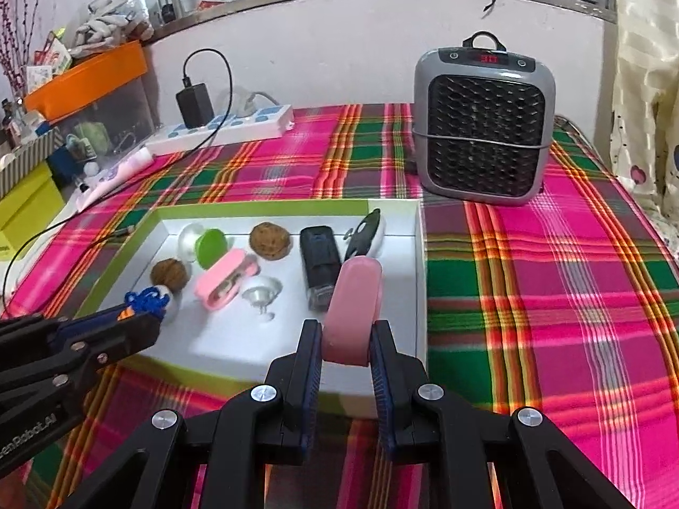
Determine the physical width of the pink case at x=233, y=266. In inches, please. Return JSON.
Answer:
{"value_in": 1.0}
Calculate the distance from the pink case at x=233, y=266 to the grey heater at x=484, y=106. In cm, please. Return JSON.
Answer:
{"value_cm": 21.5}
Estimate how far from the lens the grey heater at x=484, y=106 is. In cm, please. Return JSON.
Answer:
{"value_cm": 21.1}
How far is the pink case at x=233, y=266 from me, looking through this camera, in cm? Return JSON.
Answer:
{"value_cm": 21.5}
